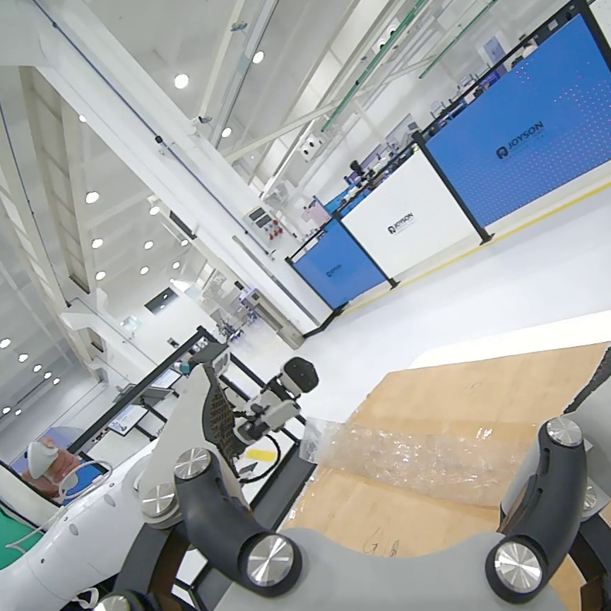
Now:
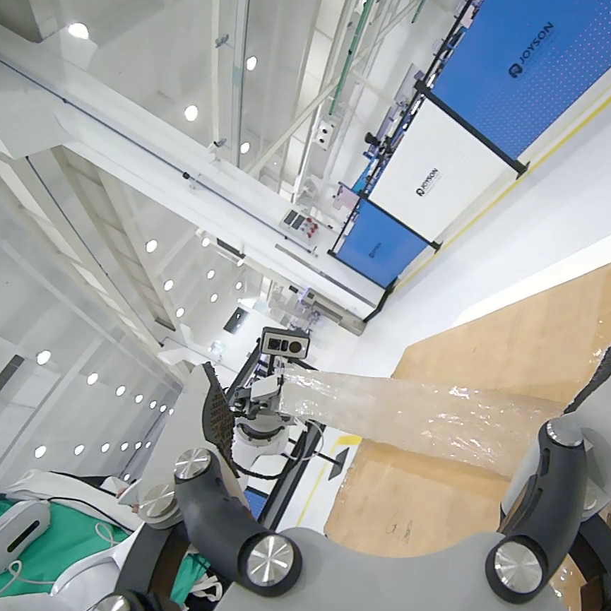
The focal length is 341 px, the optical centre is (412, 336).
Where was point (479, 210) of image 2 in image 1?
[441, 261]
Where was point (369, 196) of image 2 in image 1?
[342, 219]
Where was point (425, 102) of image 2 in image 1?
[417, 152]
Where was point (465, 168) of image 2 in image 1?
[439, 220]
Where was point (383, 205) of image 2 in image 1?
[354, 231]
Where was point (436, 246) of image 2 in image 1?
[394, 283]
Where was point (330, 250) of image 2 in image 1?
[289, 258]
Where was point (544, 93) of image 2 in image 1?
[524, 179]
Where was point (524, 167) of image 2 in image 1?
[489, 236]
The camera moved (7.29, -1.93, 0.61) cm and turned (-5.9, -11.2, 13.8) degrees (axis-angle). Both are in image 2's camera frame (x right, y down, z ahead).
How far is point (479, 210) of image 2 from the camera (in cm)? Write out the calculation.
Same point in image 1: (441, 261)
Lens distortion: small
Corrected for the turn = (441, 261) rotated by (5.9, 11.2, -13.8) degrees = (487, 207)
Disparity in x = 487 - 479 = 8 px, too small to triangulate
Estimated depth: about 357.5 cm
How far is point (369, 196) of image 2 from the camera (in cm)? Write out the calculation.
Same point in image 1: (342, 219)
Lens distortion: small
Corrected for the turn = (342, 219) rotated by (5.9, 11.2, -13.8) degrees = (377, 195)
Disparity in x = 377 - 369 = 8 px, too small to triangulate
Estimated depth: about 395.8 cm
